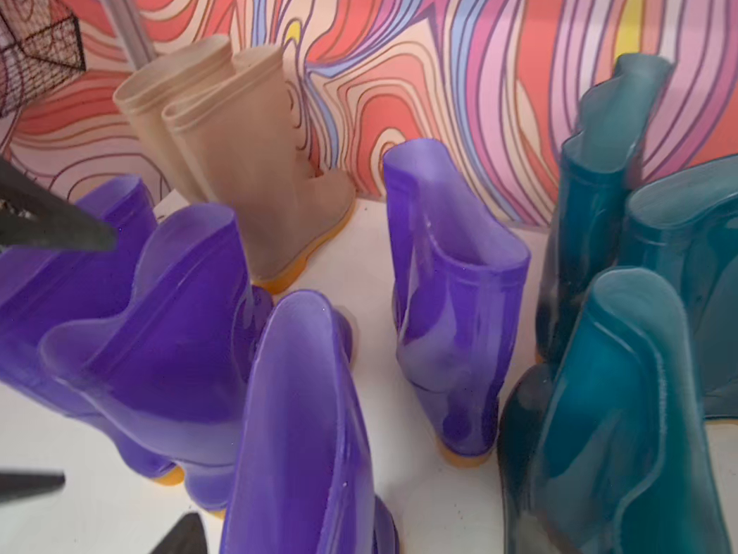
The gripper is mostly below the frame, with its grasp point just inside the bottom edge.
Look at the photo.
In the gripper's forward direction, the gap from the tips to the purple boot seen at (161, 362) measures 19 cm.
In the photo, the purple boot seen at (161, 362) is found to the left of the gripper.
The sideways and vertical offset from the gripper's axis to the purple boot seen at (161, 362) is 14 cm to the left and 11 cm down.
